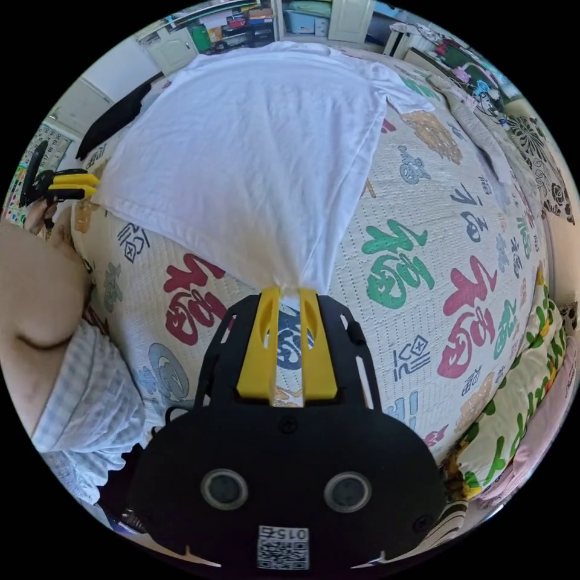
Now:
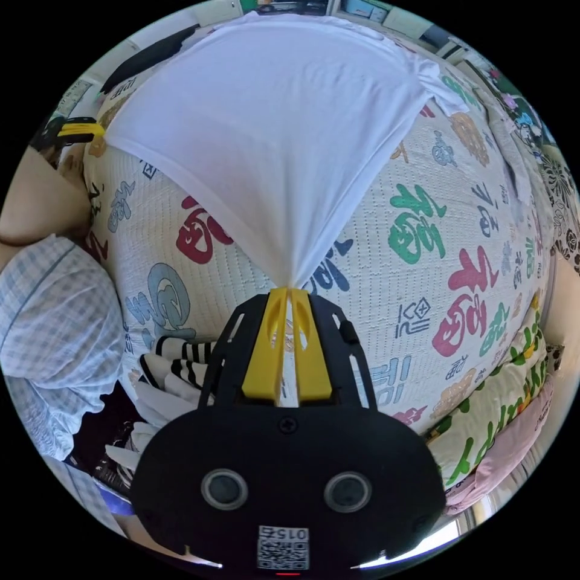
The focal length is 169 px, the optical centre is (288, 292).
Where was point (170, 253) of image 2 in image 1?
[163, 335]
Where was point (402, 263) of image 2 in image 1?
[387, 311]
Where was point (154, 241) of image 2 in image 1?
[147, 324]
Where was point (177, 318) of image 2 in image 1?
[179, 391]
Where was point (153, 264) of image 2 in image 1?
[150, 344]
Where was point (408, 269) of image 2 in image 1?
[395, 314]
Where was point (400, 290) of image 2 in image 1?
[391, 336]
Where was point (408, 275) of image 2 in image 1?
[396, 319]
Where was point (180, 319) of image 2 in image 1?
[183, 392]
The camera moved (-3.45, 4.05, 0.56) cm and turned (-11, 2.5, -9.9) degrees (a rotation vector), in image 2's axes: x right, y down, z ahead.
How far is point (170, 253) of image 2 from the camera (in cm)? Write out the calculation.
Same point in image 1: (163, 335)
Lens distortion: too large to triangulate
Depth by eye ≈ 18.5 cm
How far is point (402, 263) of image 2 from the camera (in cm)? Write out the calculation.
Same point in image 1: (387, 311)
Lens distortion: too large to triangulate
Depth by eye ≈ 17.7 cm
